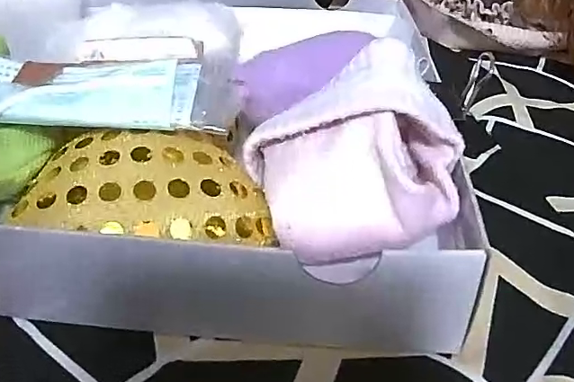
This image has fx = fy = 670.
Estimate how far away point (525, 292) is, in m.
0.200
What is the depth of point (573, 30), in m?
0.342
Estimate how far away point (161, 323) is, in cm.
17.8
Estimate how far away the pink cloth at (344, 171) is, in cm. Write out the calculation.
True size ≈ 5.9 cm
Edge pixels: (271, 215), (446, 110)
Size in pixels = √((446 − 271)² + (215 − 110)²) = 204 px
Depth = focal length × true size ÷ size in pixels = 670 × 5.9 ÷ 204 = 19.4 cm
